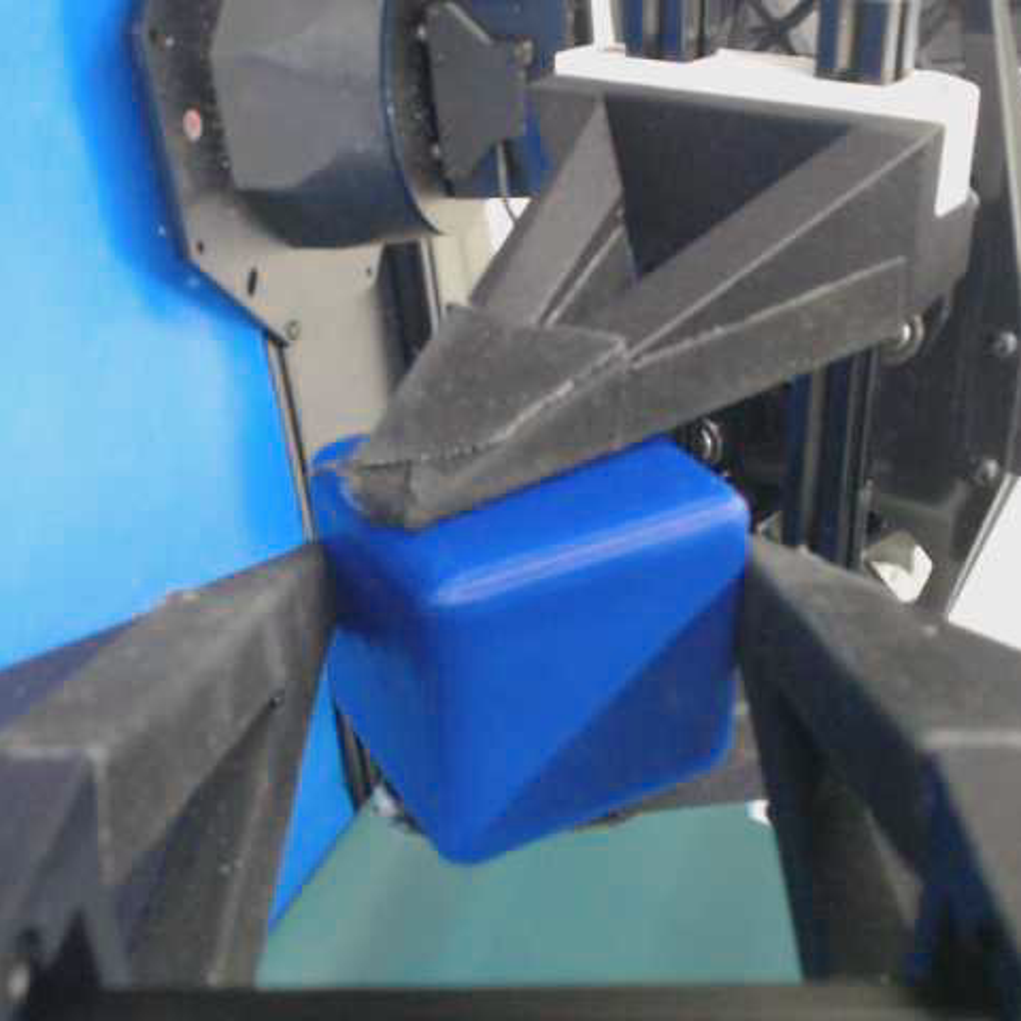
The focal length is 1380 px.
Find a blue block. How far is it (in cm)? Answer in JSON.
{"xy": [532, 664], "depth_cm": 13.8}
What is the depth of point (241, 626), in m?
0.13
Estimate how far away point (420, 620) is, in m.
0.13
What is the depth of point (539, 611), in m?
0.14
